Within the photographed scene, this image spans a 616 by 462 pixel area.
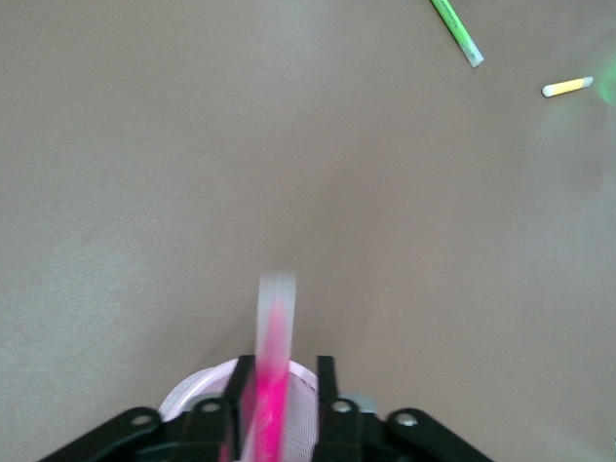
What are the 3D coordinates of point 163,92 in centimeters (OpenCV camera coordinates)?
(-11.6, -11.1, 30.3)

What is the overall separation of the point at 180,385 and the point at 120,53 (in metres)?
0.256

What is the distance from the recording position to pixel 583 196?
502 mm

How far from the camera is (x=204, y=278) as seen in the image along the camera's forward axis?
10.60 inches

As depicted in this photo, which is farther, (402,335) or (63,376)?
(402,335)

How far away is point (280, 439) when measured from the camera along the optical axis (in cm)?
15.4

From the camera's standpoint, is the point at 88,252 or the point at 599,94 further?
the point at 599,94

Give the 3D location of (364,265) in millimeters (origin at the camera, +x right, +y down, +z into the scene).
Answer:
(48, 30, 327)

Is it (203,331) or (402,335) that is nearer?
(203,331)

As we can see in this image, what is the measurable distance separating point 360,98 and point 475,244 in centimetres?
19.2

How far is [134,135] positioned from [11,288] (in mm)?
130

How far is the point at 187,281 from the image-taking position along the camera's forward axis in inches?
10.39

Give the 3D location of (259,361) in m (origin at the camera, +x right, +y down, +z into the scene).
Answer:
(-0.021, 0.058, 0.166)

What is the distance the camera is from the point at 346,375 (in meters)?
0.288

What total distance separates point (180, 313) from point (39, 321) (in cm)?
8.0

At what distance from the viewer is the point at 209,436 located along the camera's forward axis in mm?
98

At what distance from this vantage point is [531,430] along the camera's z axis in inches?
13.51

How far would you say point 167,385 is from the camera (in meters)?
0.238

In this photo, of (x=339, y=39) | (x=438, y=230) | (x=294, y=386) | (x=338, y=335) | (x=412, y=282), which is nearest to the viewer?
(x=294, y=386)

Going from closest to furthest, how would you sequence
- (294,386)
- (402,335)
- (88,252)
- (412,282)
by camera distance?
(294,386) → (88,252) → (402,335) → (412,282)

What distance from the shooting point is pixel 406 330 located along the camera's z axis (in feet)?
1.059

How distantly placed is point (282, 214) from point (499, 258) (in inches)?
9.65

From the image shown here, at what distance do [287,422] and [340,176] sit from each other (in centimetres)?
21.7
